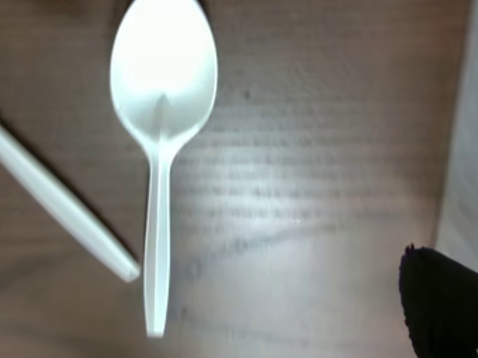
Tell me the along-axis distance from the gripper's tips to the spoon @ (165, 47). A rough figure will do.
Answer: Approx. 0.08 metres.
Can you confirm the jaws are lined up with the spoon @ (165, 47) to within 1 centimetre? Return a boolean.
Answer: false
